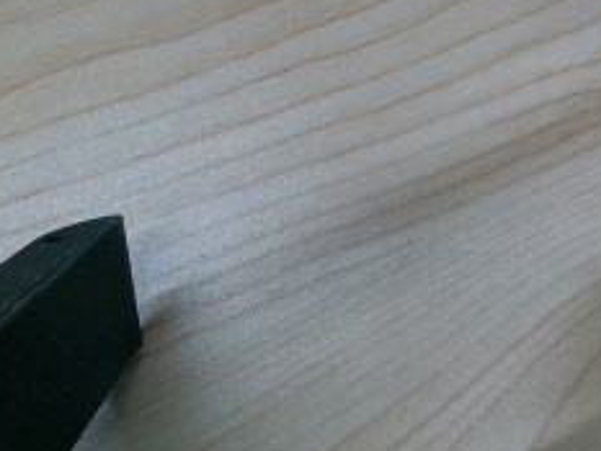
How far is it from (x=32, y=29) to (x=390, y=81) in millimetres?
81

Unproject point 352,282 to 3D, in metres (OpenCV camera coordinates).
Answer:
(0.009, 0.010, 0.100)

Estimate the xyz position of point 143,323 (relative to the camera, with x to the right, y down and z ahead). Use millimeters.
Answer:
(-27, 17, 100)

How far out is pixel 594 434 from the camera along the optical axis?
3.35 inches

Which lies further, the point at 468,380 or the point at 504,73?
the point at 504,73

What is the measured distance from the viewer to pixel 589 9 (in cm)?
12.3

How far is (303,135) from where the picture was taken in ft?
0.374

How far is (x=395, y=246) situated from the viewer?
0.102m

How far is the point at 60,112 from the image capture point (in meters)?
0.121

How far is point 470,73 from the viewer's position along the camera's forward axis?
117 millimetres

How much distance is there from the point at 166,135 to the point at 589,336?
0.291 ft

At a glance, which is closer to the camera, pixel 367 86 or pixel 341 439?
pixel 341 439

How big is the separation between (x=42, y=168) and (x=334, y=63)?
0.063 meters

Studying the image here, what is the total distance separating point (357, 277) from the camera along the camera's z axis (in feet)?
0.328

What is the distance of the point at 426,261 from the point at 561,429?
3.6cm

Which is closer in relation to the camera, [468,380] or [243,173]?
[468,380]

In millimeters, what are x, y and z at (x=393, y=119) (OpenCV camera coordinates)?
(19, -22, 114)

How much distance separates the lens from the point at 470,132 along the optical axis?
0.364 ft

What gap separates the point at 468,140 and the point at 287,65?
0.042m

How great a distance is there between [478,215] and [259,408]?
0.053m

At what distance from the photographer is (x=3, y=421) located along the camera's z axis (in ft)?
0.203
